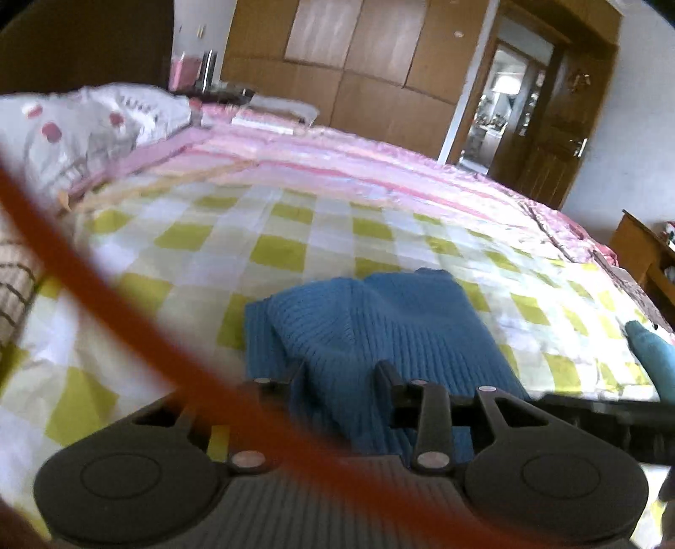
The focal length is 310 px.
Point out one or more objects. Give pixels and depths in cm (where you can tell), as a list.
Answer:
- orange cord (85, 296)
- green-and-white checked bedspread (270, 249): 33.3 cm

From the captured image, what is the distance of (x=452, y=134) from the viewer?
2206 mm

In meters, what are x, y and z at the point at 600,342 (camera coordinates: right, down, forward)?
(0.420, 0.080, 0.376)

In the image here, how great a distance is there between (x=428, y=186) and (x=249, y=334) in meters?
0.69

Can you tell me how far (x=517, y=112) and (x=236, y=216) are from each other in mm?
4583

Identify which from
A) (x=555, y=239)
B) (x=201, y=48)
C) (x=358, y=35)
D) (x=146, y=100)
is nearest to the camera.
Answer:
(x=146, y=100)

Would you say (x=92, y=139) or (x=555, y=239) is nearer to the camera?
(x=92, y=139)

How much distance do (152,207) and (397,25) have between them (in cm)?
215.2

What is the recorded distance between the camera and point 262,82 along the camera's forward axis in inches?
70.68

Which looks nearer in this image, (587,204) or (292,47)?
(292,47)

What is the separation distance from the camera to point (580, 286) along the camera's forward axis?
1.692 ft

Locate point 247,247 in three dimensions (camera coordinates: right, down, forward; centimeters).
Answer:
(-9.8, -4.8, 32.4)

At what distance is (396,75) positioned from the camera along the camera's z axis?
177.1 cm

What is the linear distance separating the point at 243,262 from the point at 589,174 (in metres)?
2.74

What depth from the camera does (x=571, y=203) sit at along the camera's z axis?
6.621 feet

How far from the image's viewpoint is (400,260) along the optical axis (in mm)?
391

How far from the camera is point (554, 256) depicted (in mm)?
620

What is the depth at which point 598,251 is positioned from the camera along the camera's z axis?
2.681 feet
